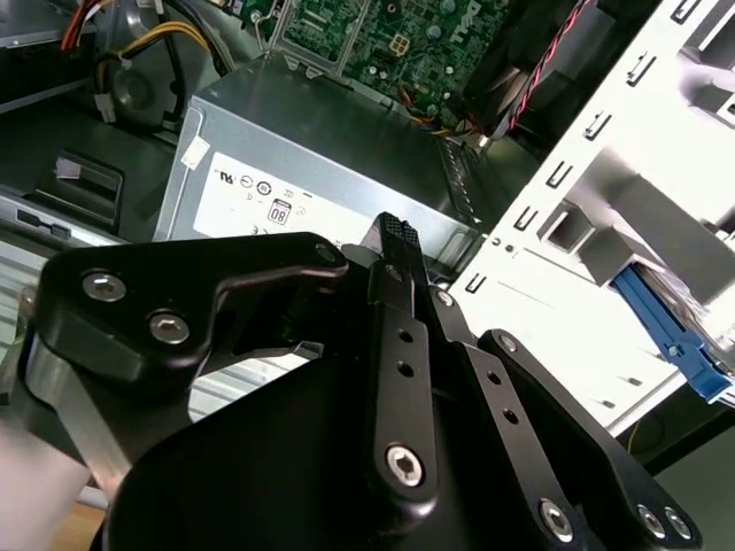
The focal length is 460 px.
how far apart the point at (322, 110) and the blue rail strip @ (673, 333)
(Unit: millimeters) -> Looks like 263 mm.
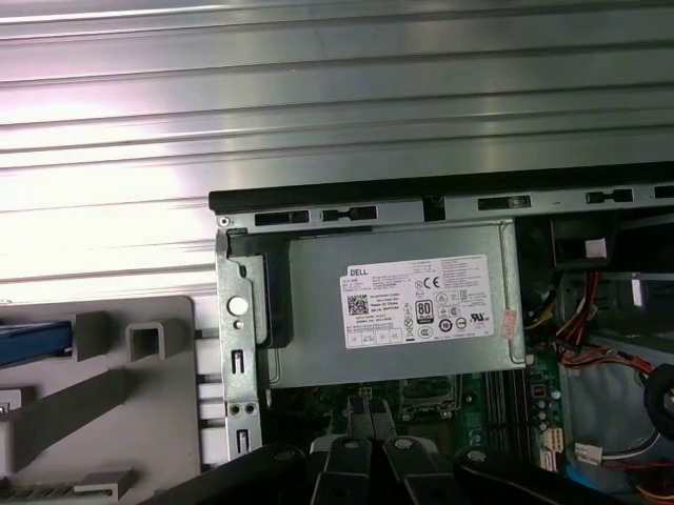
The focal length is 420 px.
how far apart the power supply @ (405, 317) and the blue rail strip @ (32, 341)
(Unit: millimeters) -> Looks like 261 mm.
